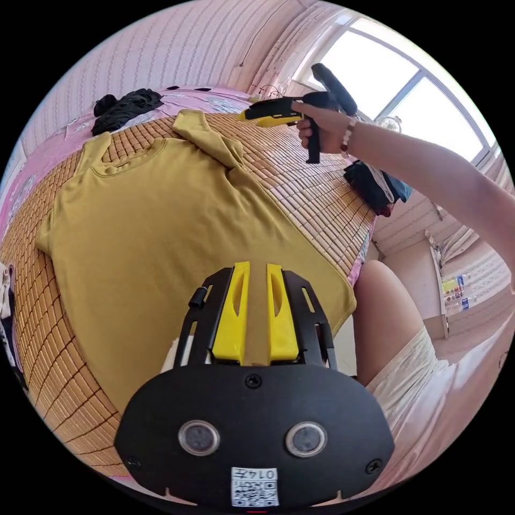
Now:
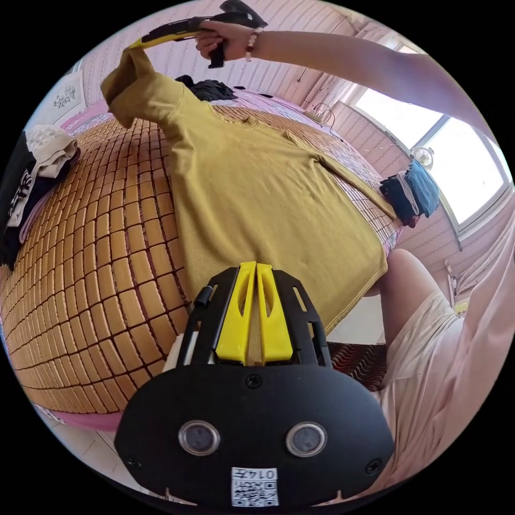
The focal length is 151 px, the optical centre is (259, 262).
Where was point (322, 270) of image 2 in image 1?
hidden
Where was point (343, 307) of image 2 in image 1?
hidden
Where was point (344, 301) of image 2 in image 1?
hidden
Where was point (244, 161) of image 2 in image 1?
[129, 241]
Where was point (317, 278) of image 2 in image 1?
hidden
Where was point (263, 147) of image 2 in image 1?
[162, 190]
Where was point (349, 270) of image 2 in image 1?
hidden
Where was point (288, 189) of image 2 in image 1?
[189, 270]
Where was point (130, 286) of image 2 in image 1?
out of view
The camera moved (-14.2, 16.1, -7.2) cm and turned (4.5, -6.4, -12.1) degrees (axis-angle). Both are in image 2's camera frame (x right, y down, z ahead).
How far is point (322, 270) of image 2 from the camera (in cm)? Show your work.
Match in image 1: hidden, so can't triangulate
Depth by eye ~ 23.5 cm
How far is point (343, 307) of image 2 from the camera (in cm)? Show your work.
Match in image 1: hidden, so can't triangulate
Depth by eye ~ 24.4 cm
